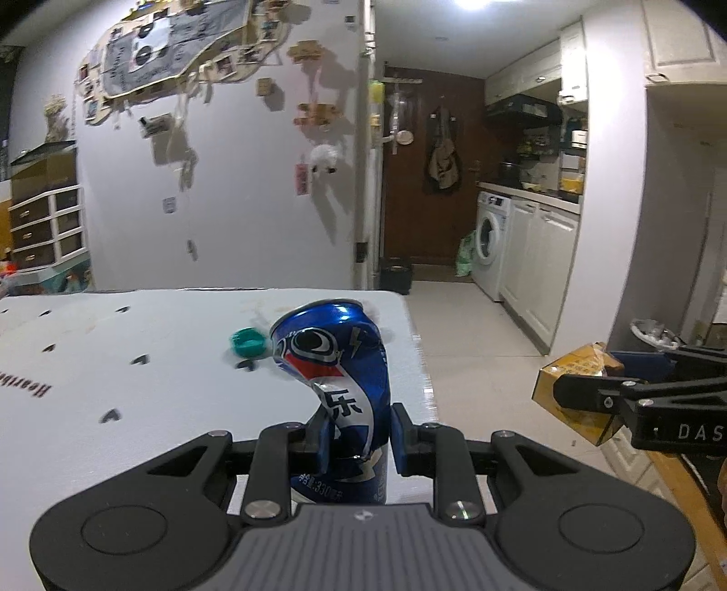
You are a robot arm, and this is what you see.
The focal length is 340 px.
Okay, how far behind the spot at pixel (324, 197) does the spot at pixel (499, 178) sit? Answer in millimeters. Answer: around 1538 mm
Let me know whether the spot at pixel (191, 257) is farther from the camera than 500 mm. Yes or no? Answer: yes
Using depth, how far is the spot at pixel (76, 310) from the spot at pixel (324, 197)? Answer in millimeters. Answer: around 786 mm
